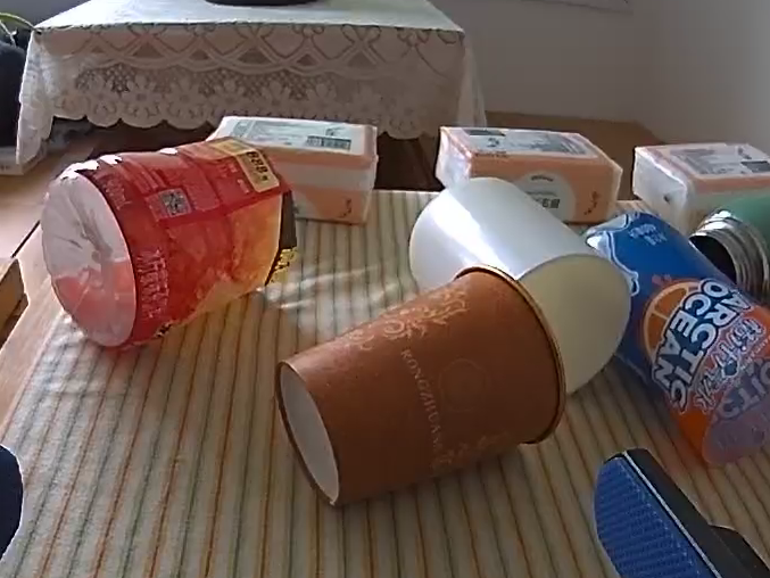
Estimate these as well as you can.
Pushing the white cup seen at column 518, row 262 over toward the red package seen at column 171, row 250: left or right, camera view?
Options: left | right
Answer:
left
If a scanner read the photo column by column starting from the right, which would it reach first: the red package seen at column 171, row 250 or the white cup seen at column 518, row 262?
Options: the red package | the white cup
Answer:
the white cup
